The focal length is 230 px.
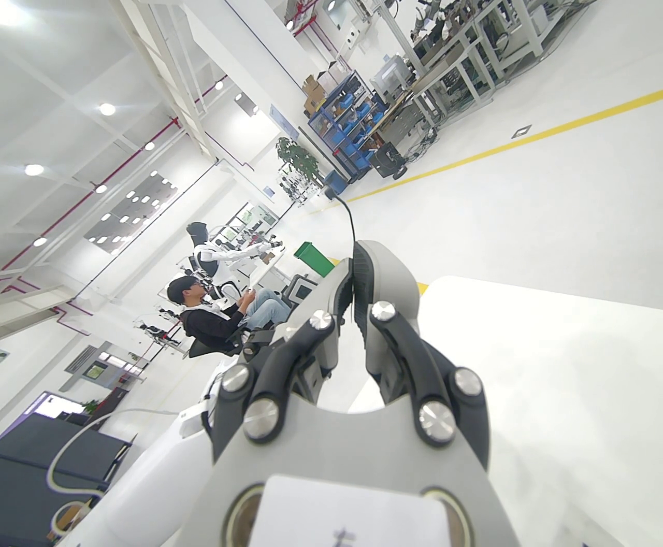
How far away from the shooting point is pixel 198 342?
1.98 meters

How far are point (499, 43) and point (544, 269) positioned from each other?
3315mm

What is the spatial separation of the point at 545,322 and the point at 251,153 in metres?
7.79

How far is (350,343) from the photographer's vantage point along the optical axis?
172.7 cm

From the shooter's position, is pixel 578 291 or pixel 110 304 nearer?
pixel 578 291

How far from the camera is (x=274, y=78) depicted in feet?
15.42

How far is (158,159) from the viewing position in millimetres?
5868

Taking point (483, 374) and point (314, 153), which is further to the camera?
point (314, 153)

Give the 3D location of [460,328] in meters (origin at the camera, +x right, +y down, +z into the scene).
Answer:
(0.203, 0.136, 0.430)

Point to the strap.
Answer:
(351,224)

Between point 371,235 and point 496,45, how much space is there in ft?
9.36

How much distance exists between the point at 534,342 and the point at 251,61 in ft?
20.15

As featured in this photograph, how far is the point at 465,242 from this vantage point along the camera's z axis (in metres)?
1.61

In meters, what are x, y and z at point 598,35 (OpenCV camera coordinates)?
(2.271, -2.026, 2.093)

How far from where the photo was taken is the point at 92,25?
360.0 centimetres

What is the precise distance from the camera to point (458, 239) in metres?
1.68

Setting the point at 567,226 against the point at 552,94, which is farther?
the point at 552,94

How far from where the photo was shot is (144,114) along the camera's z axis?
5246mm
